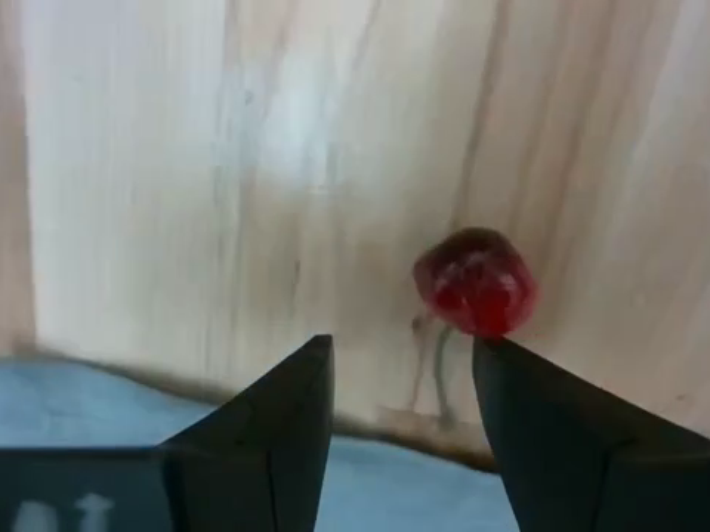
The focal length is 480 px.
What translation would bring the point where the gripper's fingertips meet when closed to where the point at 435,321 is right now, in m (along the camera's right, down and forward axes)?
(0.009, -0.007, 0.004)

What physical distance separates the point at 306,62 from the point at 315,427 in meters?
0.073

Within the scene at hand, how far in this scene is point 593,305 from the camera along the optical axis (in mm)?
109

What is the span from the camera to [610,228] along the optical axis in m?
0.103

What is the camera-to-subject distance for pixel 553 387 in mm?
75

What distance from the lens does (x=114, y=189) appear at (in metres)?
0.112

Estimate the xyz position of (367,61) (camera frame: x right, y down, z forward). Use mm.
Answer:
(3, -42, 99)

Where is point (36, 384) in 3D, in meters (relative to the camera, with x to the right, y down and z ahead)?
(-0.087, 0.032, 0.129)

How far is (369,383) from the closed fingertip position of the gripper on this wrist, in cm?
1.6

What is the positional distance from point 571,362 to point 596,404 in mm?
47

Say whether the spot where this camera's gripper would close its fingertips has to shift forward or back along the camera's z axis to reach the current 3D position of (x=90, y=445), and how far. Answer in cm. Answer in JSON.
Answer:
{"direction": "forward", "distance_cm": 2.6}

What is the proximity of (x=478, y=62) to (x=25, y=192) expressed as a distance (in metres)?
0.108

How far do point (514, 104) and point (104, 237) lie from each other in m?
0.099

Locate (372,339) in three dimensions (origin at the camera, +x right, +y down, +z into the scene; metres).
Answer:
(0.004, 0.018, 0.116)

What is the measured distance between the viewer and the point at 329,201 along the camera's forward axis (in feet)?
0.354

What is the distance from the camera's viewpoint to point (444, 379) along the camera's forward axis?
4.63 inches

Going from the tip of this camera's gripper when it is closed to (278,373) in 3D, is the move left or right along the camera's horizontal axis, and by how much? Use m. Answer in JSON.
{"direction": "left", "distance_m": 0.024}

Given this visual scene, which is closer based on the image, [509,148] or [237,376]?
[509,148]

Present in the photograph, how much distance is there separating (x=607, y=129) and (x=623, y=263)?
30mm

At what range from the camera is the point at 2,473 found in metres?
0.036

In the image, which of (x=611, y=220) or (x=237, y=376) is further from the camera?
(x=237, y=376)

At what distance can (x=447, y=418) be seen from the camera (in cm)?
12.1

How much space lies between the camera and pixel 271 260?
113mm

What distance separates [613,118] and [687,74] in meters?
0.015
